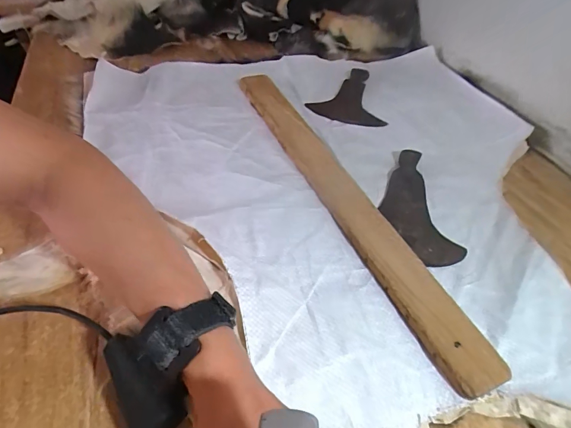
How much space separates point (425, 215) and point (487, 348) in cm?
15.5

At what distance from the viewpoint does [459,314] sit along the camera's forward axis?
0.989 feet

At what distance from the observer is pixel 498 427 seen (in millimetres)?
272

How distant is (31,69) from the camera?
0.58 metres

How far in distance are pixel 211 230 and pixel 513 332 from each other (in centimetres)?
28.0

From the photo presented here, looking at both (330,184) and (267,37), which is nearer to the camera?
(330,184)

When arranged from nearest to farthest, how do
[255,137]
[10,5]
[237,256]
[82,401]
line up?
[82,401], [237,256], [255,137], [10,5]

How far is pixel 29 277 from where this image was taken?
1.057 ft

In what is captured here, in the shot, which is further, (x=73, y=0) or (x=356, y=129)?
(x=73, y=0)

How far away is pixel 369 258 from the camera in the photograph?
0.34 metres

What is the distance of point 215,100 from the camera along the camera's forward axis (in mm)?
517

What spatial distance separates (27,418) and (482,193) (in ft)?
1.57

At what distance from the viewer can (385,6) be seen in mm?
715

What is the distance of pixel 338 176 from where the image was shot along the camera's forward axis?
410 millimetres

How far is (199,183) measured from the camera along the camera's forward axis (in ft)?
1.32

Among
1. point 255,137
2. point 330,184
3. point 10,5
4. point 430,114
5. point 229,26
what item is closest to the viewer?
point 330,184

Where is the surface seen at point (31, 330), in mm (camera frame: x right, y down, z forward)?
(-207, 95, 296)

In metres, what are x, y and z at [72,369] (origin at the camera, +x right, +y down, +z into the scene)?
(-0.163, 0.119, 0.279)

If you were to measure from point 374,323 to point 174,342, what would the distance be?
0.557ft

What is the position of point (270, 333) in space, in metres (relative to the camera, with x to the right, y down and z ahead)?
(-0.012, 0.095, 0.289)

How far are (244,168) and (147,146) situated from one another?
125 millimetres

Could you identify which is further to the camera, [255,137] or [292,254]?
[255,137]

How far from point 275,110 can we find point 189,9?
302 mm
